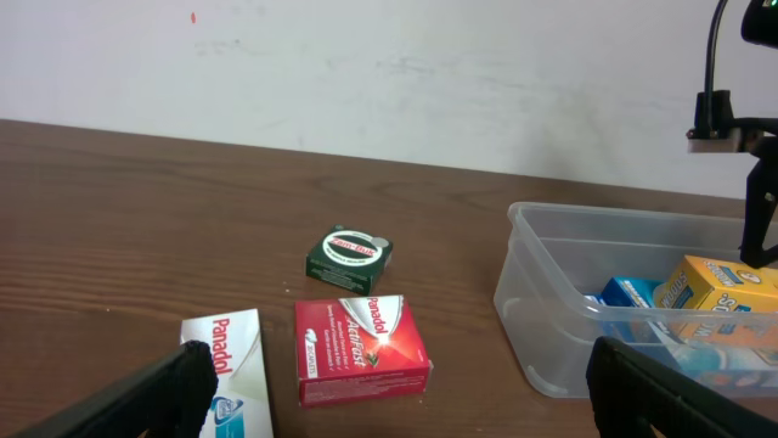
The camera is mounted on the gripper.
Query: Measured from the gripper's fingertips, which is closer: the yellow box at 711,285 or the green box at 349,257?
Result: the green box
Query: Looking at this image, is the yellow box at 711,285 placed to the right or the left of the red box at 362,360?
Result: right
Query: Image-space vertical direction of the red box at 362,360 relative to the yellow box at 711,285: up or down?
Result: down
